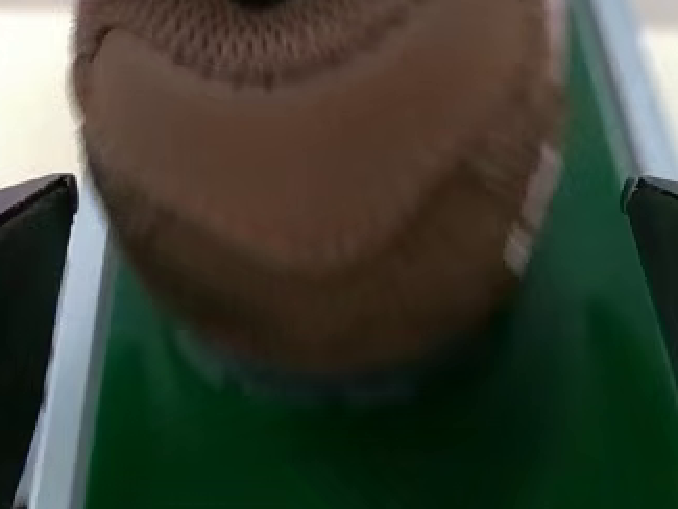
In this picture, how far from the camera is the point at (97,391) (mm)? It's about 117 mm away.
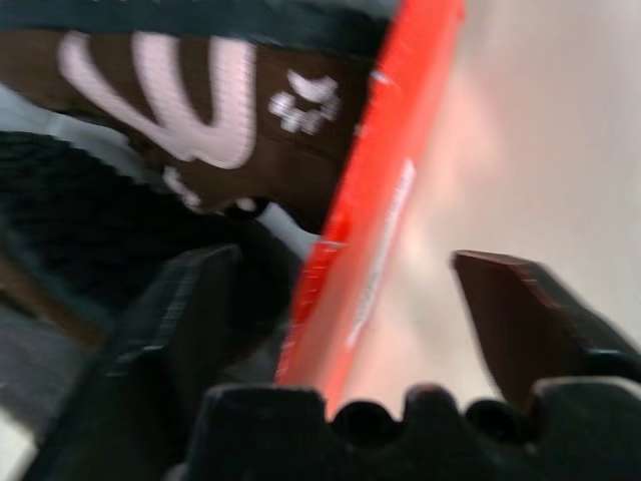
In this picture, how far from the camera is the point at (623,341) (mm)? It's about 63 mm away.
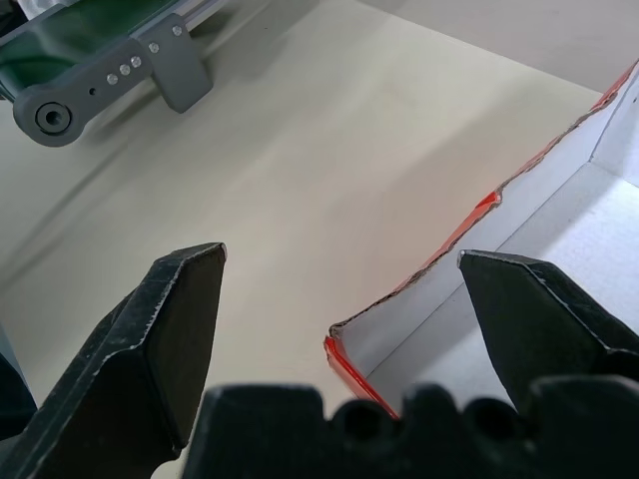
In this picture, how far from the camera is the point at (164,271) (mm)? It's about 72 mm away.
